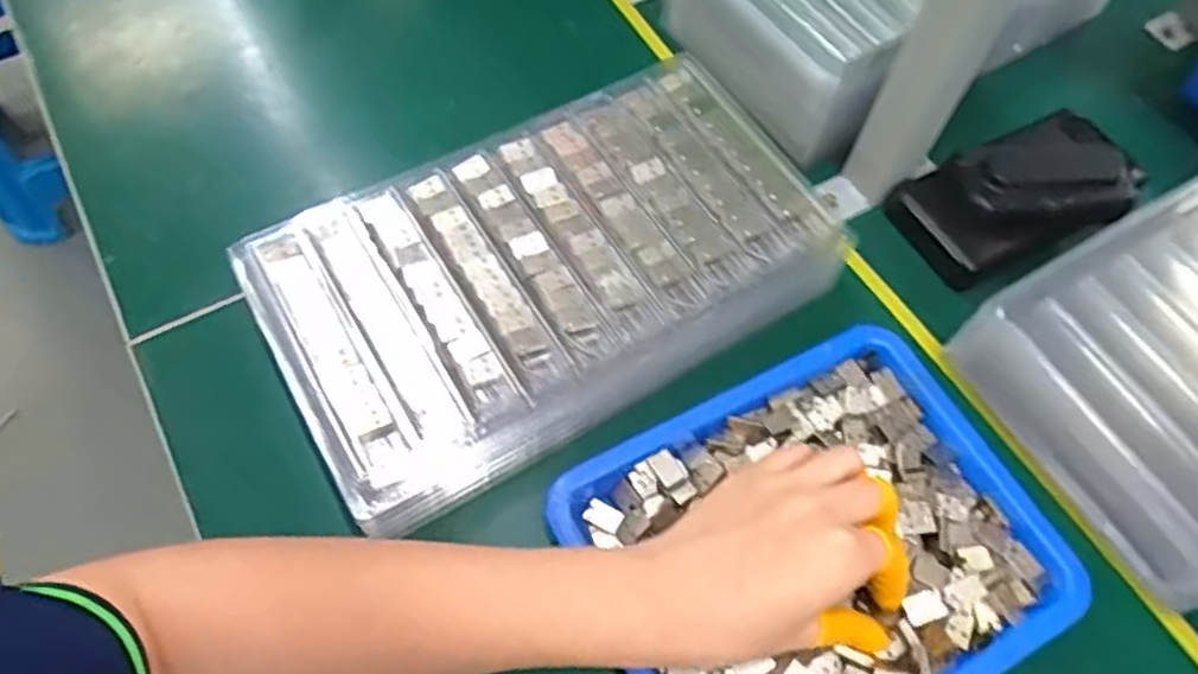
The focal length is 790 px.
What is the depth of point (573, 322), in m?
0.409
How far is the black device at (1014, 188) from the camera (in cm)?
49.1
